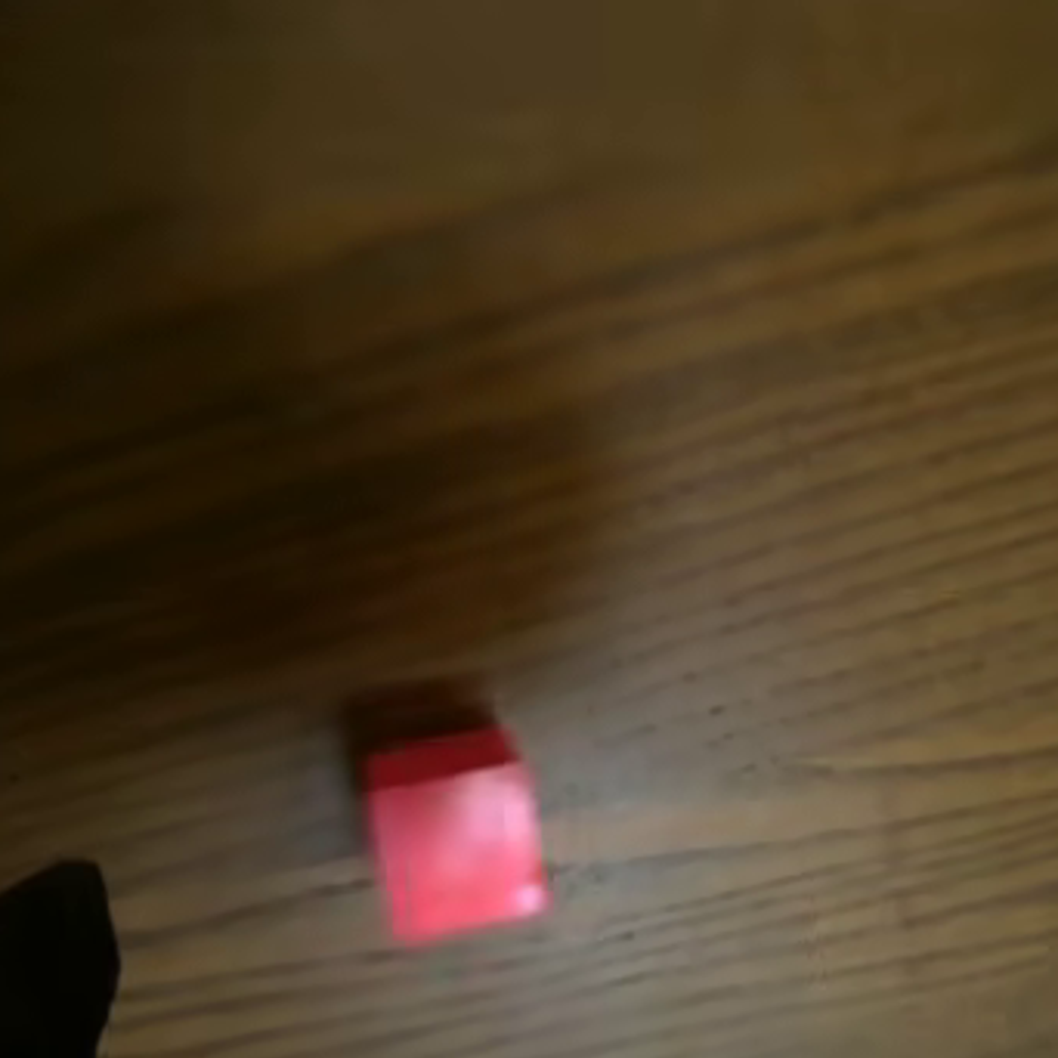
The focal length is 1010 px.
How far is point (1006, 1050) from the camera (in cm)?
21.5
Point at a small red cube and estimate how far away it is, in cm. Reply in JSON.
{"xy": [456, 824], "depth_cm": 16.6}
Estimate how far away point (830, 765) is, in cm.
20.5
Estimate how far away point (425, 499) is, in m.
0.19
